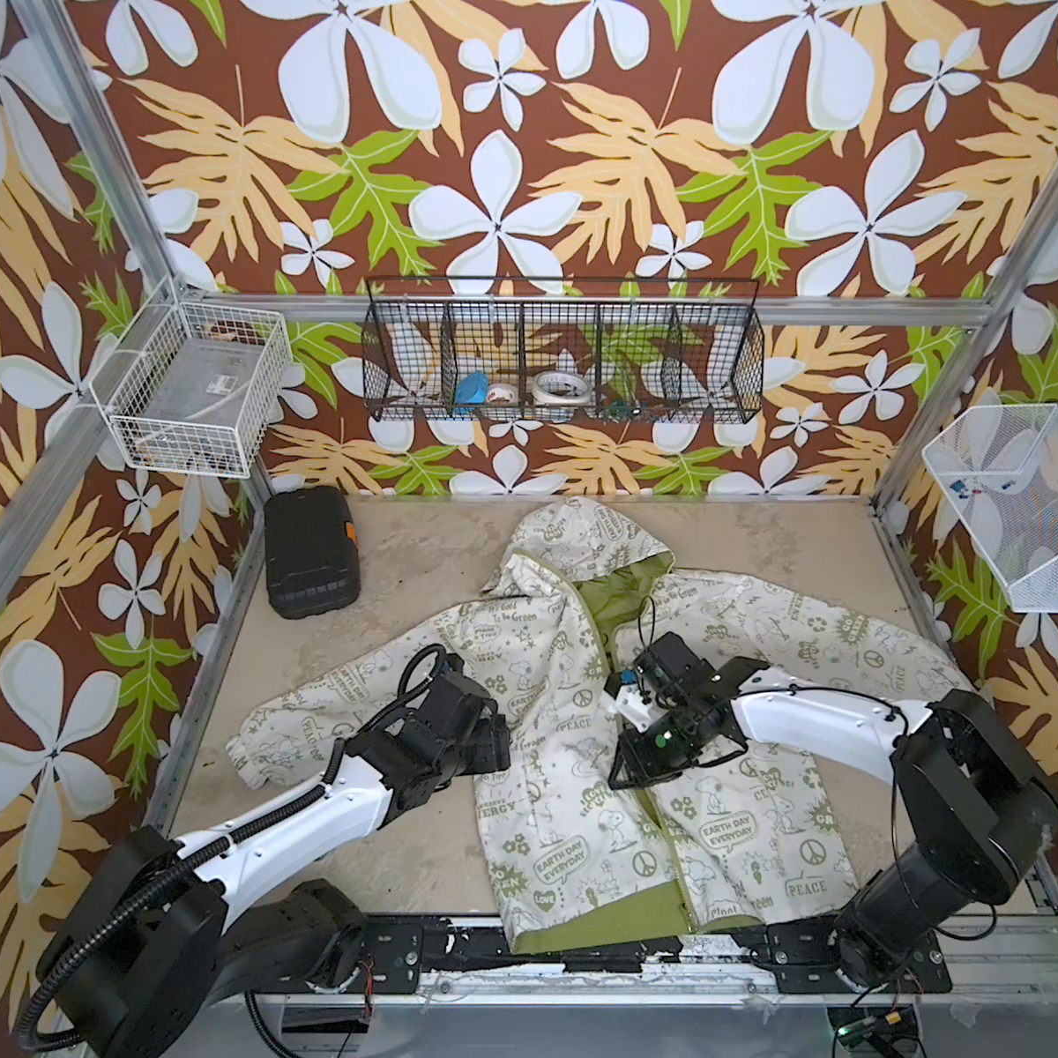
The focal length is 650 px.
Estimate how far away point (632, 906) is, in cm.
79.1
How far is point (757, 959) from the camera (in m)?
0.761
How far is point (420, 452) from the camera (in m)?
1.191
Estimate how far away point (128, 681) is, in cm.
85.7
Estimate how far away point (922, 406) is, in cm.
110.8
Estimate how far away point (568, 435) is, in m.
1.163
